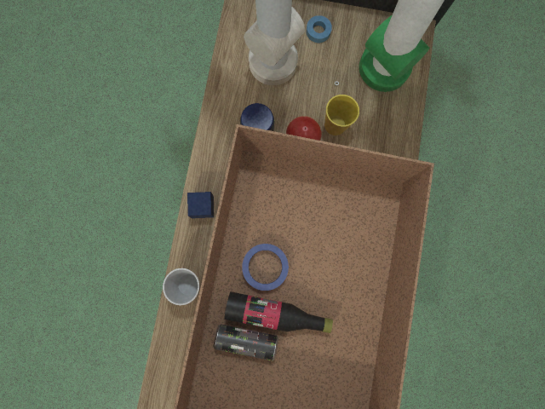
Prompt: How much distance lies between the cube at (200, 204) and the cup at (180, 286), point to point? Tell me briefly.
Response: About 192 mm, straight-line.

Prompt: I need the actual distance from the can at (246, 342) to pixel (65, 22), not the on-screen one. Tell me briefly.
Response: Approximately 1651 mm.

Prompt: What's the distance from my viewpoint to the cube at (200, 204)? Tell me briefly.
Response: I'd estimate 905 mm.

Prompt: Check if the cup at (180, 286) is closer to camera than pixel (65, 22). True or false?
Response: true

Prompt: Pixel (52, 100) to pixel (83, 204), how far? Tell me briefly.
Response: approx 471 mm

